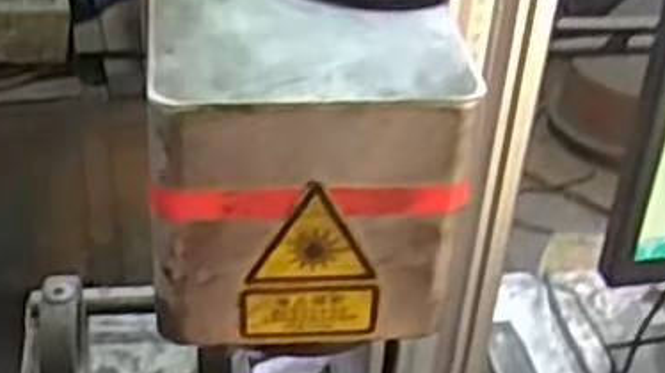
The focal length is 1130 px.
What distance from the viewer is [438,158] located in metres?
0.335

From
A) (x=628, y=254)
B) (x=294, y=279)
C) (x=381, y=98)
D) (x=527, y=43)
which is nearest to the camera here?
(x=381, y=98)

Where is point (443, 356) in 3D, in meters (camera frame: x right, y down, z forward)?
(0.067, 0.103, 0.686)

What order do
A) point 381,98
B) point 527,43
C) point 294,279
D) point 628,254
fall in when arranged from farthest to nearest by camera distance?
point 628,254
point 527,43
point 294,279
point 381,98

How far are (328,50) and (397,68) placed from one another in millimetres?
24

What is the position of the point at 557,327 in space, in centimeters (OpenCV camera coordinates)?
(18.0, 11.4, 91.1)

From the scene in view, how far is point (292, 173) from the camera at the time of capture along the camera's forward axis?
335mm

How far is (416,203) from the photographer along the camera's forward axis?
0.345 metres

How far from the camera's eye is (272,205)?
34.5 centimetres

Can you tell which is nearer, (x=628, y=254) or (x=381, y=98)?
(x=381, y=98)

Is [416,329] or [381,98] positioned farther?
[416,329]

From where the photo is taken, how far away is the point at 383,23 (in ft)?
1.182

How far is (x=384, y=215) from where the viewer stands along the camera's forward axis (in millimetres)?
347

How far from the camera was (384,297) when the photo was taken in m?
0.368

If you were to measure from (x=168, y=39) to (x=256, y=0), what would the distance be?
39mm

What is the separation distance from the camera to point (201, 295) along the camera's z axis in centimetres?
36.3

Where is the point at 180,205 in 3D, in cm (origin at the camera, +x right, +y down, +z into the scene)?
(-4.6, 0.6, 33.7)

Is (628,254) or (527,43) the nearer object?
(527,43)

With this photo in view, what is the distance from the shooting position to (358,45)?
0.348m

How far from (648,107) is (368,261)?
26.6 centimetres

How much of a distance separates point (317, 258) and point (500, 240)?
291 mm

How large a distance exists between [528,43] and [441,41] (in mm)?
219

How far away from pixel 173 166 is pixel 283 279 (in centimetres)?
5.7
